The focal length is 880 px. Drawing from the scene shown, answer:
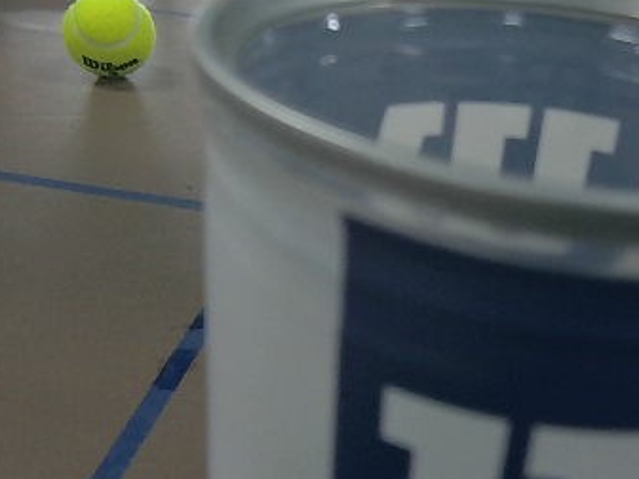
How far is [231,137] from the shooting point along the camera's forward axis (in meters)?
0.105

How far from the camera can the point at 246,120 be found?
0.339 ft

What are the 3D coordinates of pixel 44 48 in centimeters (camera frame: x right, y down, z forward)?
(-23.0, -16.1, 76.6)

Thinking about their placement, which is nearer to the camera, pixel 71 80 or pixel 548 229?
pixel 548 229

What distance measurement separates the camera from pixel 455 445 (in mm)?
139

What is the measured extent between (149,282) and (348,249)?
36.3 cm

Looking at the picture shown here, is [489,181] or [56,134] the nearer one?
[489,181]

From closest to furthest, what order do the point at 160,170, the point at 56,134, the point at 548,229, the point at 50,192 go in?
the point at 548,229 < the point at 50,192 < the point at 160,170 < the point at 56,134

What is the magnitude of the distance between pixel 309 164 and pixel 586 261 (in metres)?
0.032

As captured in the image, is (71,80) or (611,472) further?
(71,80)

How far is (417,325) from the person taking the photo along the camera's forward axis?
0.324ft

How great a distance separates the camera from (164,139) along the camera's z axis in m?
0.611

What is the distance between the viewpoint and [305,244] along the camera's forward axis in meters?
0.102

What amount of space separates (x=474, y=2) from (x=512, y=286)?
0.272 feet

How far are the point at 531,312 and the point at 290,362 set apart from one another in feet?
0.103

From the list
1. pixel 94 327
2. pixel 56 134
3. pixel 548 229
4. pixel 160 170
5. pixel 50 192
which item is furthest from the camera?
pixel 56 134

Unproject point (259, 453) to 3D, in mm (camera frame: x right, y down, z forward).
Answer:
(-8, 29, 122)

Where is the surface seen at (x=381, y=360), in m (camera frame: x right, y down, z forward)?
(0.007, 0.014, 0.102)

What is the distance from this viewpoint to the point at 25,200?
0.521 meters

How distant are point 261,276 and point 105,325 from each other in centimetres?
32.3

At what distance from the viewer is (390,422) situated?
113 millimetres

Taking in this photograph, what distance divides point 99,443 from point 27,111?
35.9 centimetres

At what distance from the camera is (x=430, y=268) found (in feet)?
0.315
